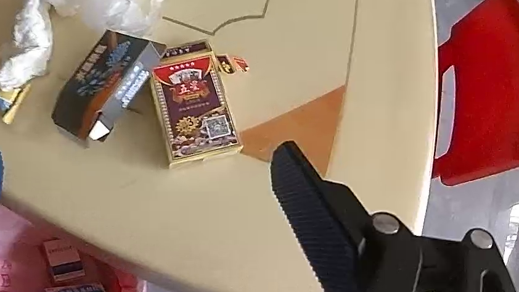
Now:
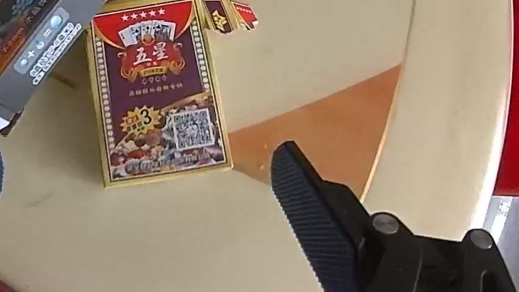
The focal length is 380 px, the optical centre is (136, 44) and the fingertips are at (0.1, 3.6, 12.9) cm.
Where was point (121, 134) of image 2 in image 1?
[176, 132]
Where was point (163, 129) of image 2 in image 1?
[200, 128]
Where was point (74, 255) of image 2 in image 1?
[151, 217]
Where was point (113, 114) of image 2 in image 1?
[171, 122]
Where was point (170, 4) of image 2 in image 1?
[197, 59]
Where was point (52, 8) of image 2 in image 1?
[134, 62]
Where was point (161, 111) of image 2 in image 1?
[198, 118]
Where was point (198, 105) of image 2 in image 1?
[219, 113]
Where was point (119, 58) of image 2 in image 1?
[171, 91]
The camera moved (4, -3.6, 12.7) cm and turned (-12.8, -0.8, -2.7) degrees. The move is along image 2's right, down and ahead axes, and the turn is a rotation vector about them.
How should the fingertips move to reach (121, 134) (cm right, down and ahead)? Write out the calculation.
Same point in image 1: (176, 132)
Lens distortion: small
Without the rotation = (176, 132) rotated by (12.8, 0.8, 2.7) degrees = (178, 48)
Disparity in y = 48 - 134 = -86 px
Pixels from centre = 48 - 44 = 4 px
Depth = (focal length × move down - pixels from centre × move ahead) / disparity = (380 × (-3.6) - 4 × 12.7) / (-86) = (-1368 - 50.8) / (-86) = -1418.8 / (-86) = 16.5 cm
Right of the camera = (x - centre x) × depth / focal length = (121 - 136) × 16.5 / 380 = -0.7 cm
Down from the camera = (y - centre y) × depth / focal length = (134 - 44) × 16.5 / 380 = 3.9 cm
Offset = (right, down, depth) - fingertips = (-0.7, 3.9, 16.5) - (0.1, 3.6, 12.9) = (-0.8, 0.3, 3.6) cm
Between the fingers? no
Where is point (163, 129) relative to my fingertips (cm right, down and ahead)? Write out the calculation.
Same point in image 1: (200, 128)
Lens distortion: small
Without the rotation = (200, 128) rotated by (12.8, 0.8, 2.7) degrees = (202, 45)
Disparity in y = 45 - 129 = -84 px
Pixels from centre = 45 - 44 = 1 px
Depth = (focal length × move down - pixels from centre × move ahead) / disparity = (380 × (-3.6) - 1 × 12.7) / (-84) = (-1368 - 12.7) / (-84) = -1380.7 / (-84) = 16.4 cm
Right of the camera = (x - centre x) × depth / focal length = (163 - 136) × 16.4 / 380 = 1.2 cm
Down from the camera = (y - centre y) × depth / focal length = (129 - 44) × 16.4 / 380 = 3.7 cm
Offset = (right, down, depth) - fingertips = (1.2, 3.7, 16.4) - (0.1, 3.6, 12.9) = (1.1, 0.1, 3.5) cm
Between the fingers? no
